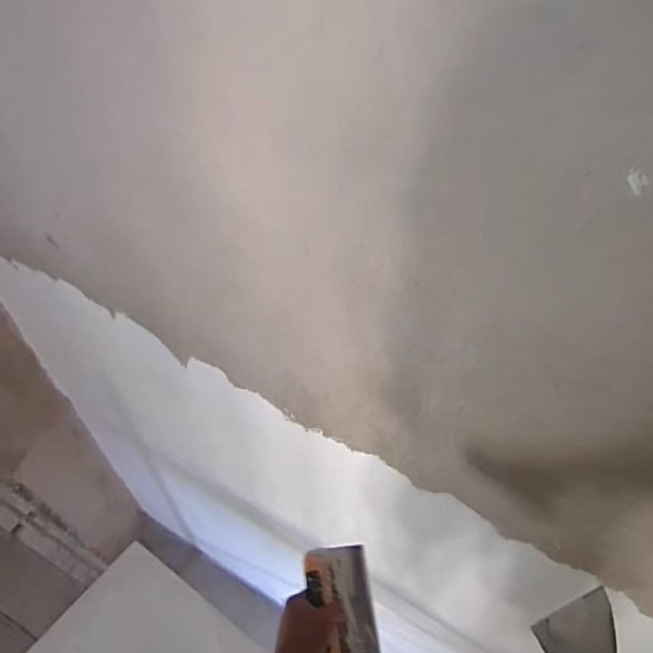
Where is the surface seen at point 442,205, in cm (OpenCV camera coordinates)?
(11.3, -11.7, 52.1)

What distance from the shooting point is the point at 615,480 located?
649 mm

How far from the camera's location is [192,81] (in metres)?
0.617

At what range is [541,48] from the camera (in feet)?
1.286

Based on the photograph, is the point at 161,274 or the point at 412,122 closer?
the point at 412,122

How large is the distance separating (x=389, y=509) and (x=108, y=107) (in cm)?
89.0

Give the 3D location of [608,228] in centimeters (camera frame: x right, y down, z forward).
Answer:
(23.6, -8.2, 43.8)

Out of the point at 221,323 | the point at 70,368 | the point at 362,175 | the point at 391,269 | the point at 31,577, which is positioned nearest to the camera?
the point at 362,175

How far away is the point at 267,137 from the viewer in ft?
1.958

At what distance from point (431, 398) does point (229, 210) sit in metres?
0.375

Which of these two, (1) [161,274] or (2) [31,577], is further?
(2) [31,577]

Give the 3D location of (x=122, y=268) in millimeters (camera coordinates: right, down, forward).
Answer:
(-394, -110, 1076)

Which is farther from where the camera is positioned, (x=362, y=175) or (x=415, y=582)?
(x=415, y=582)

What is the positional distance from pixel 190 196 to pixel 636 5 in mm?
578

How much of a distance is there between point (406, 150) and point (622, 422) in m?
0.377

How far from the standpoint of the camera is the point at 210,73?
1.950 ft

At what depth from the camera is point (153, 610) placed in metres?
1.433

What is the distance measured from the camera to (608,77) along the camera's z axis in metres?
0.377

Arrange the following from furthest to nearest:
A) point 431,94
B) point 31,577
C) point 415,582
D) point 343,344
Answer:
point 31,577
point 415,582
point 343,344
point 431,94

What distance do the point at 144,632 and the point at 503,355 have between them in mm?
1323

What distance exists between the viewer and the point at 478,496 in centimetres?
86.3

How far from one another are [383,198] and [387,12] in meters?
0.167

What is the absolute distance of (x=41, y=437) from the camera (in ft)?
6.759
